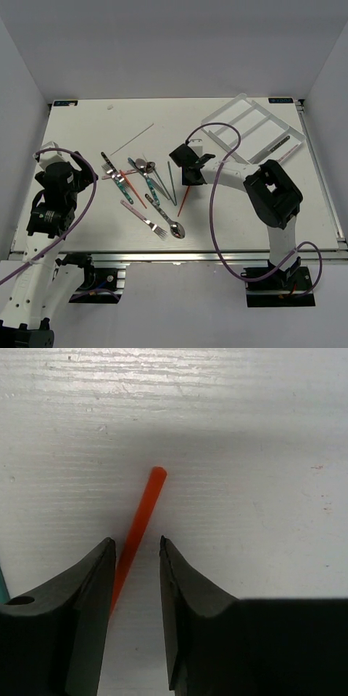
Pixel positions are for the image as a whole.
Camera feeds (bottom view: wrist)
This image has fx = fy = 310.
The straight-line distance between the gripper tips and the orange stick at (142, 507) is 1.9 centimeters.
